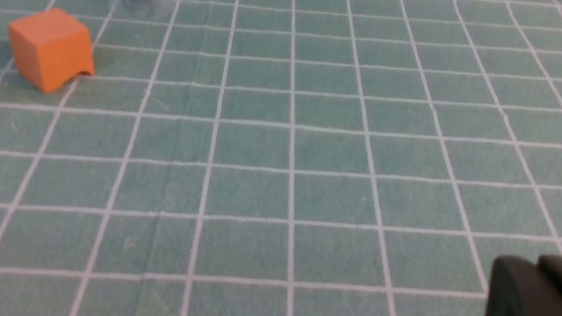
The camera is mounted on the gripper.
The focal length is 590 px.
Before the grasp: does the orange block at pixel (52,51) fit within a 10cm grip aperture?
A: Yes B: No
A
Report the depth value at the orange block at pixel (52,51).
A: 20cm B: 35cm
B
